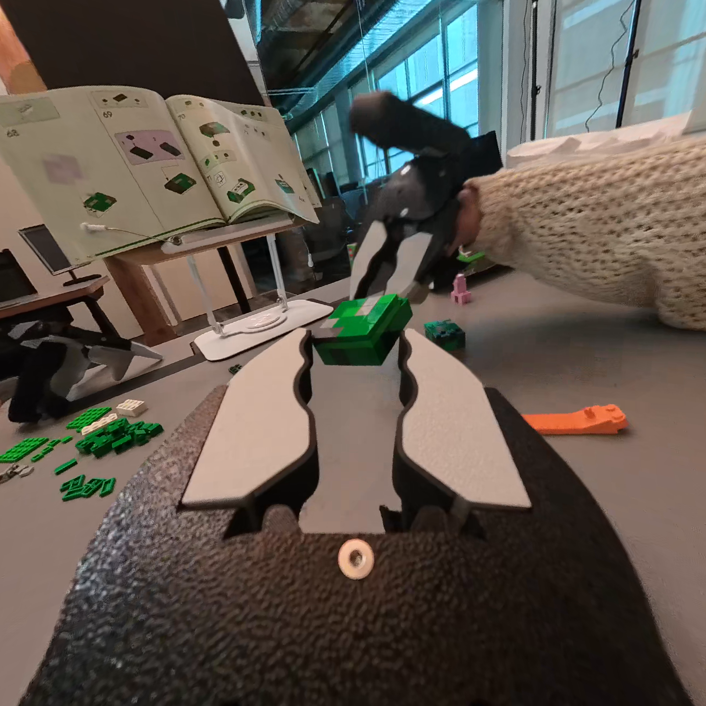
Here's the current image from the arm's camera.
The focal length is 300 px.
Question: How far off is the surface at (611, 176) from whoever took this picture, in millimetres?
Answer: roughly 240 mm

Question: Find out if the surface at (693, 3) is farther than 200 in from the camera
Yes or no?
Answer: no

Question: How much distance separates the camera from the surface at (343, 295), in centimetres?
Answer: roughly 61.3 cm

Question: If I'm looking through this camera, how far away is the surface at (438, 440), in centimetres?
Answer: roughly 7.5 cm

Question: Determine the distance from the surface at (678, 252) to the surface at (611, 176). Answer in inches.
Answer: roughly 3.1 in

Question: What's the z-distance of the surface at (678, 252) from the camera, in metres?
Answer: roughly 0.234 m

